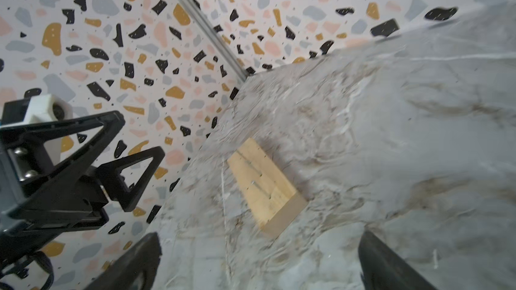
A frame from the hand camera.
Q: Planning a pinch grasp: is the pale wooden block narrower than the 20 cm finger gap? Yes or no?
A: yes
